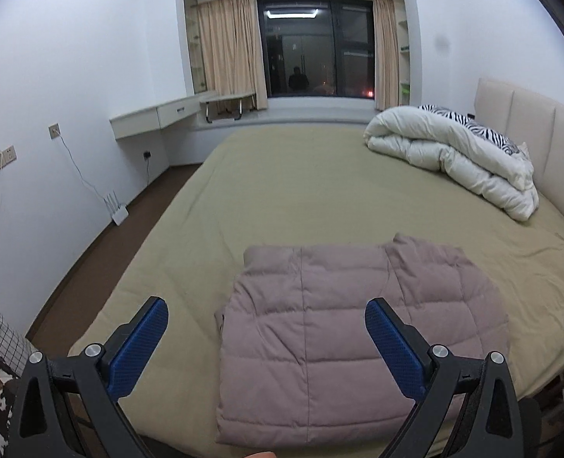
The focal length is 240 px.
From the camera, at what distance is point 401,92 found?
2.719 meters

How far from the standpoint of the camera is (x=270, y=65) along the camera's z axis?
282.9cm

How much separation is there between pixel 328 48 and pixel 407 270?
3562mm

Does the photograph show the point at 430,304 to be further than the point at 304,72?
No

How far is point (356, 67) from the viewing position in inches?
108.53

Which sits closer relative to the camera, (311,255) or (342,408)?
(342,408)

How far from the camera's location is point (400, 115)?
838mm

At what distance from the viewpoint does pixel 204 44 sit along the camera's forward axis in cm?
235.0

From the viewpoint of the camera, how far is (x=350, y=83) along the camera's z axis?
2923mm

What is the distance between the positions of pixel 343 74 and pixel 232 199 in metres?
3.306

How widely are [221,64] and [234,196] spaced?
9.767 feet

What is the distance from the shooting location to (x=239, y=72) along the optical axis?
8.742ft

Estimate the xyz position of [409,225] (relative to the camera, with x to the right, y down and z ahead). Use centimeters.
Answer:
(31.1, -0.9, 51.3)

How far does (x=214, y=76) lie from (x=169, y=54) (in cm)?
95.9

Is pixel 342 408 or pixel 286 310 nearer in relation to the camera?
pixel 342 408

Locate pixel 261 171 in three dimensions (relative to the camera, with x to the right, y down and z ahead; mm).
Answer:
(-73, -201, 809)

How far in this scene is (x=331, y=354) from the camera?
0.239m
